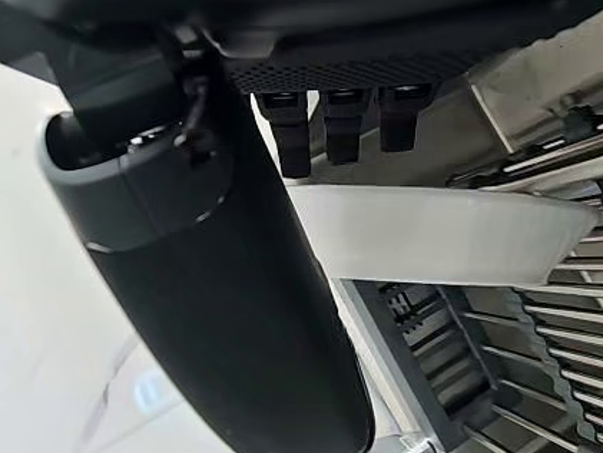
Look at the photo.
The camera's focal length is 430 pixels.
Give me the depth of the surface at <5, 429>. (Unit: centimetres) 46.6
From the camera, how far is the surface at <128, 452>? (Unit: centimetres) 48.6
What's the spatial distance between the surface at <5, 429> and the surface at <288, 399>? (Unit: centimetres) 52.9
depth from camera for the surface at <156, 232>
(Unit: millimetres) 62
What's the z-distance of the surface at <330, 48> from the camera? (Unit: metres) 0.059
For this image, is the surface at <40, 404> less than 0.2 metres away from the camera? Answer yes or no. no
